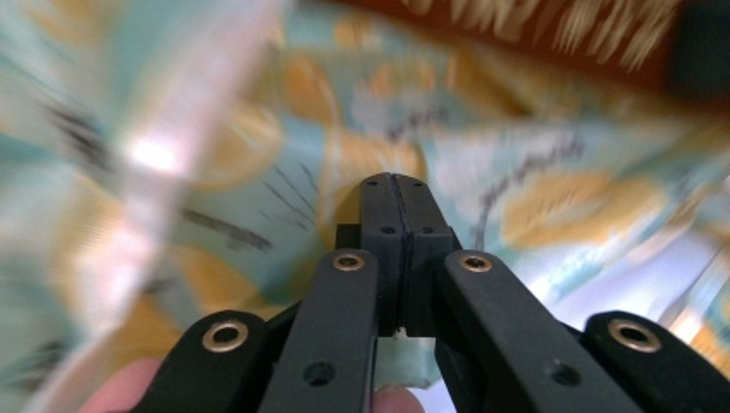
Prompt: What's the camera depth reading for the patterned bag at [532, 197]? Use millimetres. Format: JSON
Response: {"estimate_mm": 152}

Prompt: Next: point [408, 136] or point [367, 274], which is closer to the camera? Format: JSON
Response: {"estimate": "point [367, 274]"}

Prompt: In this image, which is closer: point [403, 181] or point [470, 286]? Format: JSON
Response: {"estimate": "point [470, 286]"}

Prompt: From the patterned bag at [532, 197], how far is point [367, 274]? Use millimetres. Format: JSON
Response: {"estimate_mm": 106}

Prompt: How far into the scene is point [396, 171], counting from the camera? Use millimetres. Format: JSON
Response: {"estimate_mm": 146}

Prompt: What depth does the camera see point [393, 150] at? Use millimetres. Format: JSON
Response: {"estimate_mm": 148}

Prompt: Can you tell if point [422, 121] is more than 70 mm away from the camera? Format: JSON
Response: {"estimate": true}

